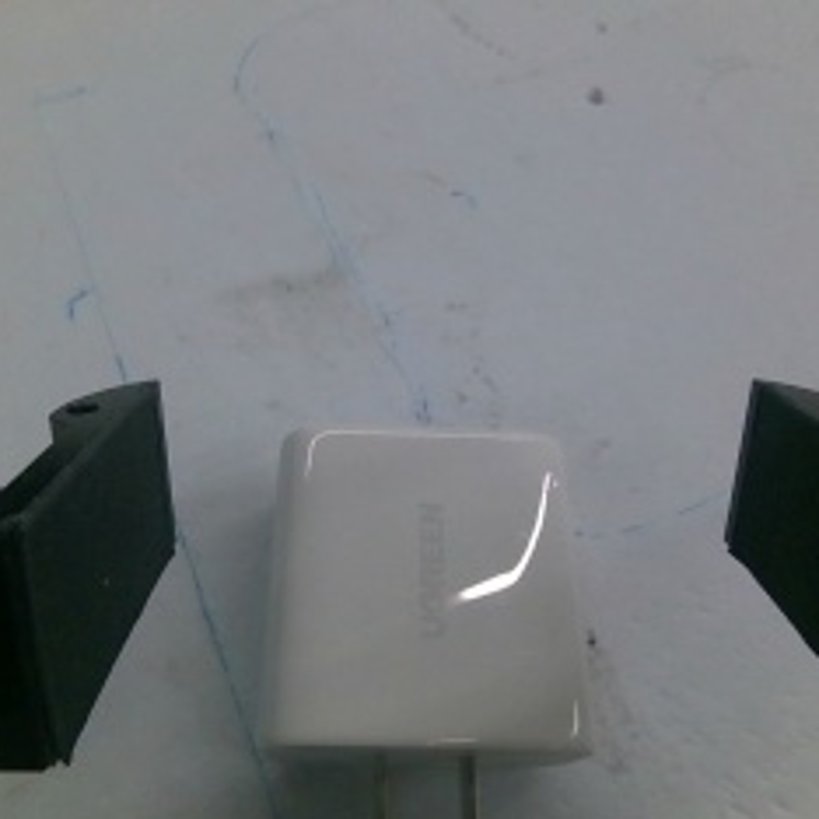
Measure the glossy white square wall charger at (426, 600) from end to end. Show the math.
Physical size ≈ 4.7 cm
Edge pixels: (423, 751), (431, 432)
Size in pixels = √((431 − 423)² + (751 − 432)²) = 319 px
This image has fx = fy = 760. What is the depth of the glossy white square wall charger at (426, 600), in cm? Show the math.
Distance from the camera = focal length × physical size / size in pixels = 760 × 4.7 / 319 = 11.2 cm
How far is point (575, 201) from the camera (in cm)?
19.1
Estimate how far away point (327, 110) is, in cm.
20.1
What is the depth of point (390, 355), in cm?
16.3
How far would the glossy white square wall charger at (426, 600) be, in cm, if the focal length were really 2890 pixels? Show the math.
Distance from the camera = focal length × physical size / size in pixels = 2890 × 4.7 / 319 = 42.6 cm
